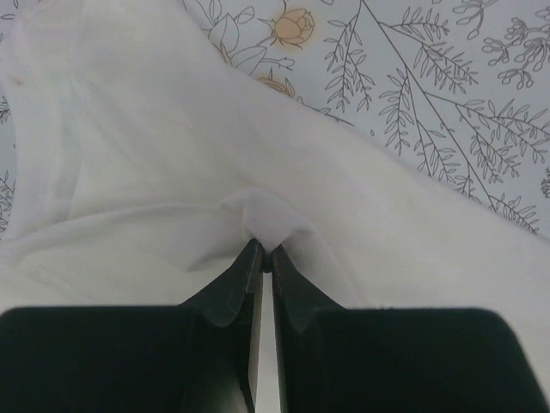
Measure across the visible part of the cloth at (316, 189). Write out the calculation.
Actual size ≈ 26.6 cm
Edges: (17, 144), (495, 216)
Size in pixels = √((495 - 17)² + (216 - 144)²) = 483 px
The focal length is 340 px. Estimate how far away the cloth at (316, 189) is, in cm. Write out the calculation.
Distance from the camera = focal length · actual size / size in pixels = 340 · 26.6 / 483 = 18.7 cm
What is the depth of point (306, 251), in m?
0.186
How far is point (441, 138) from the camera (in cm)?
16.7
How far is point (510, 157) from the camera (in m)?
0.166
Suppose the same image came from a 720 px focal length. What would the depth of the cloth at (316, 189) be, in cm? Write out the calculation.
Distance from the camera = focal length · actual size / size in pixels = 720 · 26.6 / 483 = 39.7 cm
